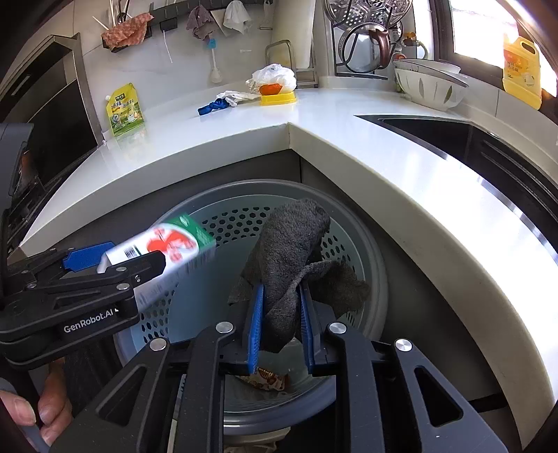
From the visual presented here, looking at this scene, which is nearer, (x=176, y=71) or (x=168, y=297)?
(x=168, y=297)

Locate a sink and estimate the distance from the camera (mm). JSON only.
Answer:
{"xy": [435, 136], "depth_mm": 290}

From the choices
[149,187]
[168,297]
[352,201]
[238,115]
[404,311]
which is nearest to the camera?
[404,311]

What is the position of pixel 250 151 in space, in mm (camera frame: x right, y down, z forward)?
(-36, -106, 247)

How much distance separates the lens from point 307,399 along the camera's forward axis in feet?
0.332

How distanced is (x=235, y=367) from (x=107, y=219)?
0.912 ft

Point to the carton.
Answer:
[167, 250]

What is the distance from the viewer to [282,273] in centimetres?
11.2

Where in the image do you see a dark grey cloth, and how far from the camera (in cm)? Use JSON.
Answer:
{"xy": [293, 258], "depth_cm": 11.6}

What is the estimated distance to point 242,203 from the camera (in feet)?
0.911

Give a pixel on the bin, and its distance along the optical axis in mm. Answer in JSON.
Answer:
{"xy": [378, 284], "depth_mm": 146}

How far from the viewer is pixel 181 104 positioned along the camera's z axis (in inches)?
23.45

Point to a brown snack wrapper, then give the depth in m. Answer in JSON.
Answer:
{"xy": [267, 379], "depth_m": 0.297}

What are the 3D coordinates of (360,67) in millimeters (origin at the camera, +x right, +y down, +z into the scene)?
(240, -510, 455)

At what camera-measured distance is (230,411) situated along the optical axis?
10.9cm

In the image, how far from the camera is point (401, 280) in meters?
0.151

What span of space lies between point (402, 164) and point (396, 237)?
5.8 cm

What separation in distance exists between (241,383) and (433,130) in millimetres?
563

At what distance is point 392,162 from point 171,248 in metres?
0.200

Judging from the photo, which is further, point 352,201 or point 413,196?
point 352,201

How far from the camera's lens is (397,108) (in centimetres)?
30.9

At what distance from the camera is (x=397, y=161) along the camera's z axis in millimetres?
144
